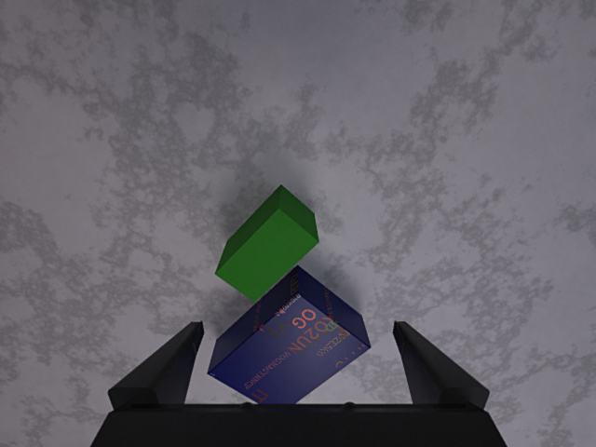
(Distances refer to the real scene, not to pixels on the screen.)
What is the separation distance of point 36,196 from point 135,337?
0.13 m

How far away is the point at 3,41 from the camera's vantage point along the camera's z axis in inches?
6.83

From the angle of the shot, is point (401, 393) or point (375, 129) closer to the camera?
point (375, 129)

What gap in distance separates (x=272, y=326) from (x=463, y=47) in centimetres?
20.1

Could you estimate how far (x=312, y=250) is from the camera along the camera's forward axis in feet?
0.76

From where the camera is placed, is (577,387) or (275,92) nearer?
(275,92)

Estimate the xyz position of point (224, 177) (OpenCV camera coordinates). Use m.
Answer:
(-0.047, -0.029, 0.208)

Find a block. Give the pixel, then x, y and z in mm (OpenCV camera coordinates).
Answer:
(268,244), at (-16, 12, 182)

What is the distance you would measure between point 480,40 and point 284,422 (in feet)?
0.68

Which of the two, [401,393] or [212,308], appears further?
[401,393]

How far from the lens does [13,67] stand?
0.587 feet

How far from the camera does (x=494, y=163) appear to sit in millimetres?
207

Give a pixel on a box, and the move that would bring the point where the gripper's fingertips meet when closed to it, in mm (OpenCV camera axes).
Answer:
(289, 342), offset (-6, 28, 56)

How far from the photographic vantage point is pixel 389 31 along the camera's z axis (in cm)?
17.5

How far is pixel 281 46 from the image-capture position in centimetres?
17.7

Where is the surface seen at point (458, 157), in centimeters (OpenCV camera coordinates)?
(10.2, -4.1, 20.5)

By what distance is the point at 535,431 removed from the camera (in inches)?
12.78

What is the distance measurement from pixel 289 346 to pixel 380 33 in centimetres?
20.0

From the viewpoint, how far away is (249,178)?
0.21 meters
